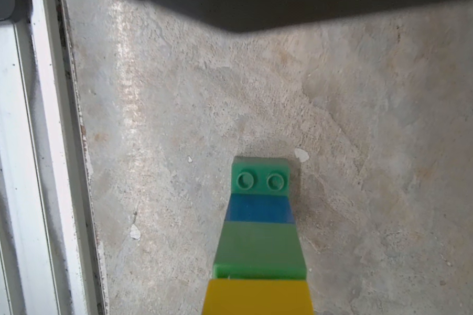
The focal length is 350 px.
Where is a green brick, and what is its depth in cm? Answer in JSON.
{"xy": [258, 174], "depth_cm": 19.5}
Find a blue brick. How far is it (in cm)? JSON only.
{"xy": [251, 207], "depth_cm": 17.4}
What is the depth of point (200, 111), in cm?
20.6
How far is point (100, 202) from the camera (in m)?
0.215
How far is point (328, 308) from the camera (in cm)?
22.2
